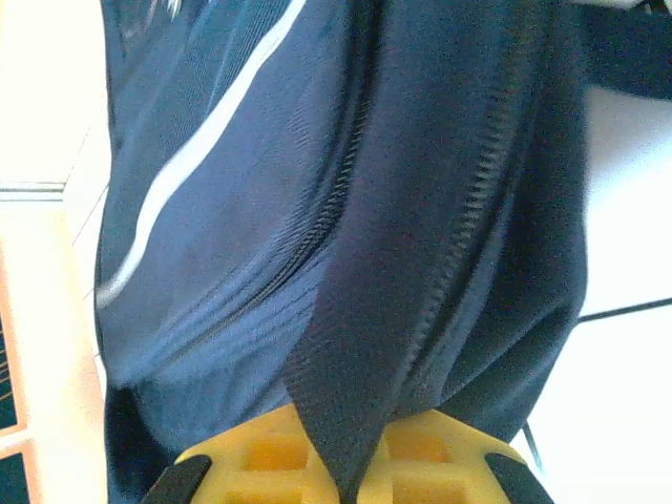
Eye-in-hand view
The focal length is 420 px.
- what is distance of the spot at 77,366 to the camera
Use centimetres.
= 71.6
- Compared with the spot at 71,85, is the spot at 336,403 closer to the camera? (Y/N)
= Y.
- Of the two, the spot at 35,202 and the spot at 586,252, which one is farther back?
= spot at 35,202
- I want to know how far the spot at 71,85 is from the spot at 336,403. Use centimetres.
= 64.1
